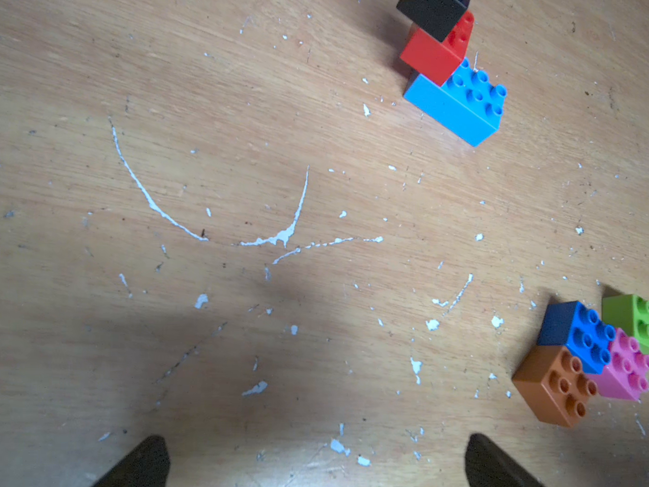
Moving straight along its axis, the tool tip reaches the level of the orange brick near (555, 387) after 7 cm.
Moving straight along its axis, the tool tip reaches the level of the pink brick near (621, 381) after 8 cm.
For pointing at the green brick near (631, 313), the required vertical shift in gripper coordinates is down.
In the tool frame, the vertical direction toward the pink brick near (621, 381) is down.
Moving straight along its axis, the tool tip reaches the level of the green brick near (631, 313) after 12 cm.
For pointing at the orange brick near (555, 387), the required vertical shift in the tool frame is down.
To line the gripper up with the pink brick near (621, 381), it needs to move 20 cm right.
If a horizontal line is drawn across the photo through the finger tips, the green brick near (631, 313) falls above it.
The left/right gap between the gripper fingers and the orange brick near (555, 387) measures 14 cm right.
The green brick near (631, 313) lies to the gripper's right.
